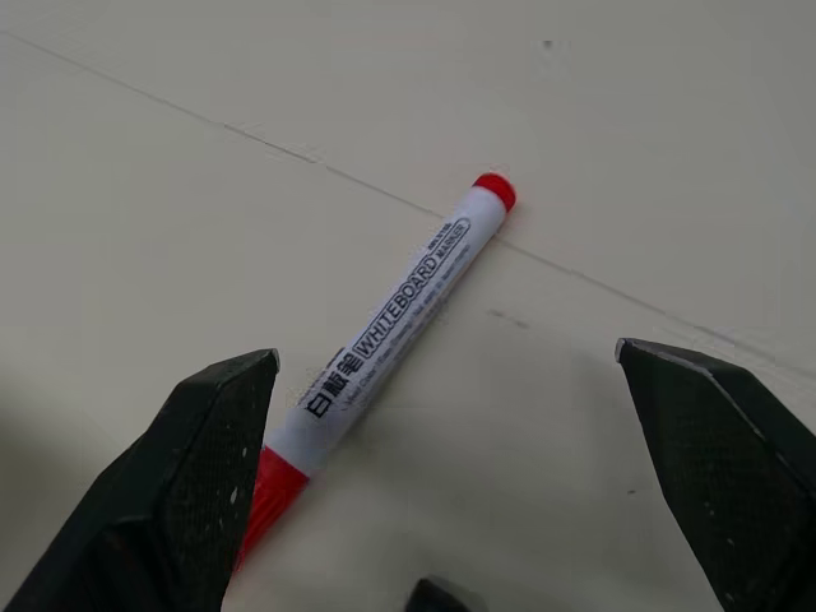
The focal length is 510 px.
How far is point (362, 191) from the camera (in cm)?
16.5
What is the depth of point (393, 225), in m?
0.160
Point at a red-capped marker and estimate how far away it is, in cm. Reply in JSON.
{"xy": [298, 446], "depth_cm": 12.0}
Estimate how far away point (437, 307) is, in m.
0.145
